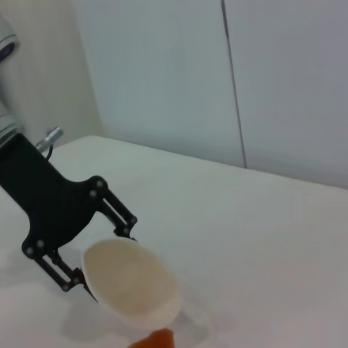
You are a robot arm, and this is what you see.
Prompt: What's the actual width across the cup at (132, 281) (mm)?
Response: Maybe 58 millimeters.

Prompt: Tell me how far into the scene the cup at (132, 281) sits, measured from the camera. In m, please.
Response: Around 0.373 meters.

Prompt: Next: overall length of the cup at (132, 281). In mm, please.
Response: close to 83 millimeters

